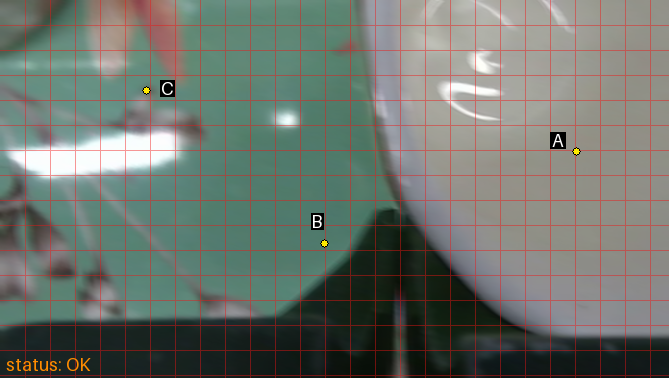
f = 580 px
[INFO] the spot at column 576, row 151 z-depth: 153 mm
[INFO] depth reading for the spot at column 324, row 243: 181 mm
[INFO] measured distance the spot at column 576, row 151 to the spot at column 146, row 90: 123 mm
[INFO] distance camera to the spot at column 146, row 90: 172 mm
